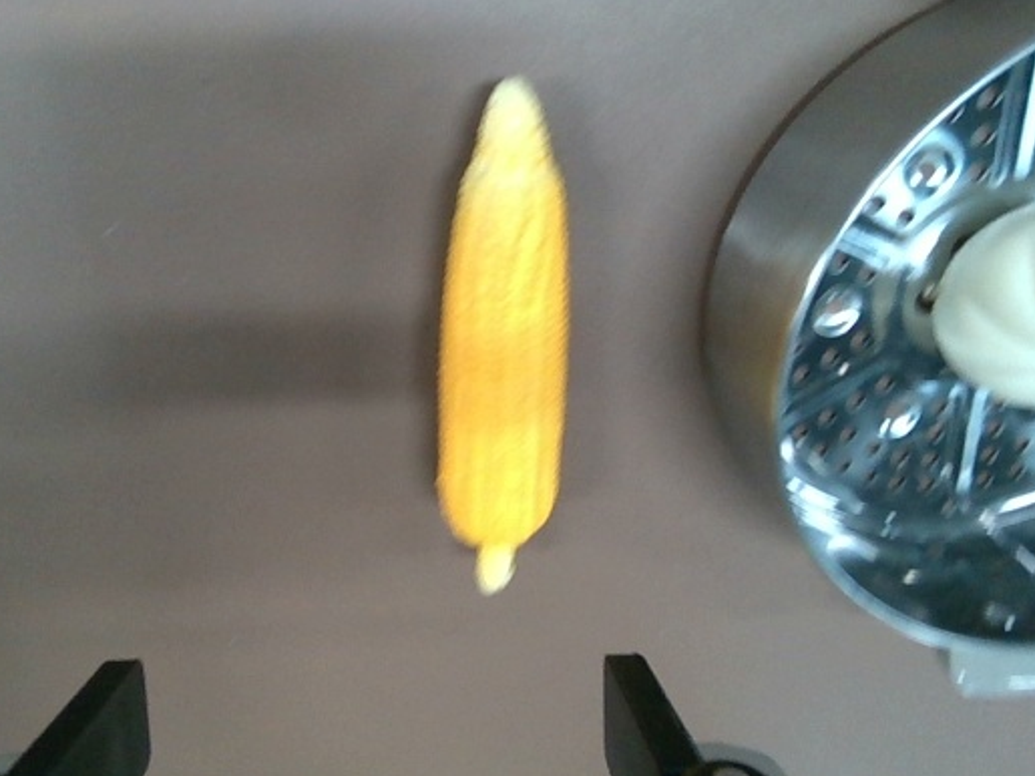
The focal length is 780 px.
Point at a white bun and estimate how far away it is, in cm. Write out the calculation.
Position in the image: (1017, 310)
Edge pixels: (998, 218), (998, 399)
Size in pixels = 399 - 218 = 181 px
Real size ~ 7.0 cm
Depth = focal length * real size / size in pixels = 780 * 7.0 / 181 = 30.2 cm
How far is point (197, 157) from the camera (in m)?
0.30
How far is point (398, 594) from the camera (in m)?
0.39
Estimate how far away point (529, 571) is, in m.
0.38
